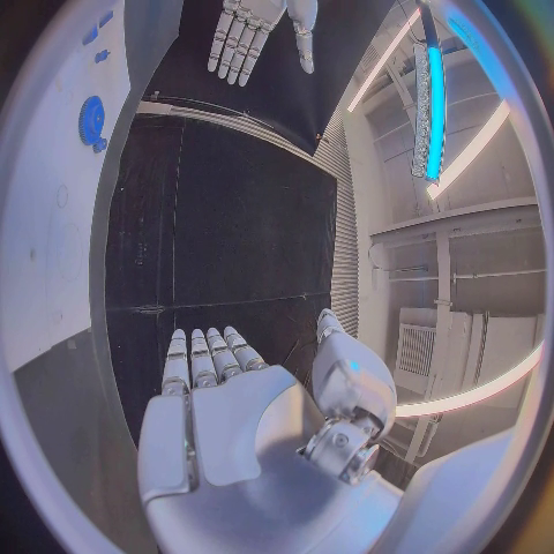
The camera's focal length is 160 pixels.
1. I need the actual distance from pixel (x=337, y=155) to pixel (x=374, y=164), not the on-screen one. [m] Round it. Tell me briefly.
The distance of pixel (x=337, y=155) from pixel (x=374, y=164) is about 1.2 m.
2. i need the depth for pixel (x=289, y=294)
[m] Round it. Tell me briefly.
Pixel (x=289, y=294) appears at a camera distance of 1.1 m.
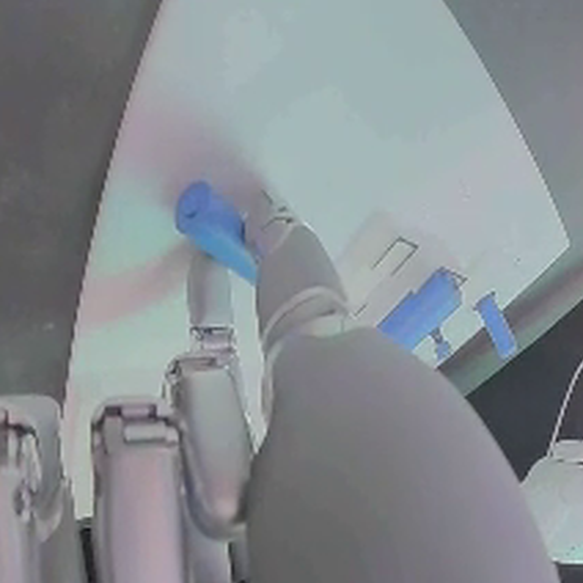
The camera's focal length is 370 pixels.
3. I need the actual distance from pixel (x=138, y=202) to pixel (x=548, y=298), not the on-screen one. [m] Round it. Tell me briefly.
The distance of pixel (x=138, y=202) from pixel (x=548, y=298) is about 0.5 m.
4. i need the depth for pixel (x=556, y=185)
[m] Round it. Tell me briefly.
Pixel (x=556, y=185) appears at a camera distance of 0.2 m.
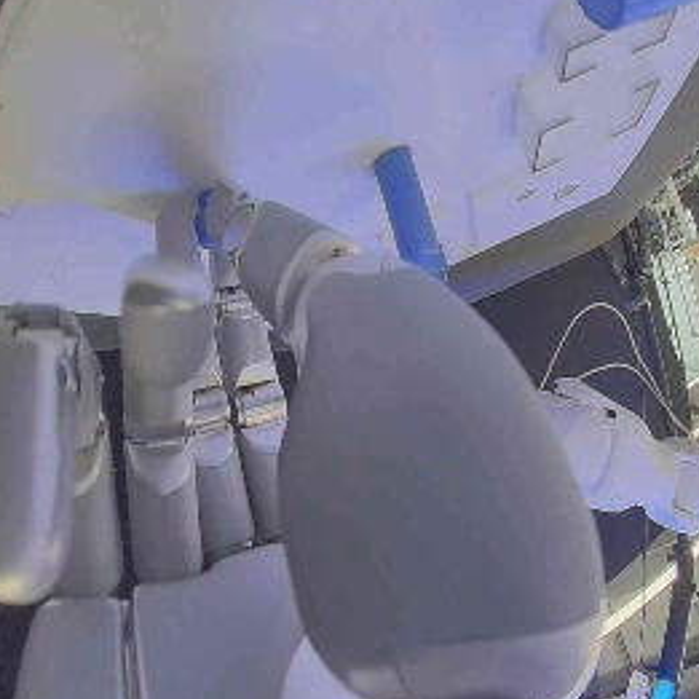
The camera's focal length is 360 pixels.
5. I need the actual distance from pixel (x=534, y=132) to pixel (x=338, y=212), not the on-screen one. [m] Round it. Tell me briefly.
The distance of pixel (x=534, y=132) from pixel (x=338, y=212) is about 0.1 m.
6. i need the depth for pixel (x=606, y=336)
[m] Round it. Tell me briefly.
Pixel (x=606, y=336) appears at a camera distance of 0.7 m.
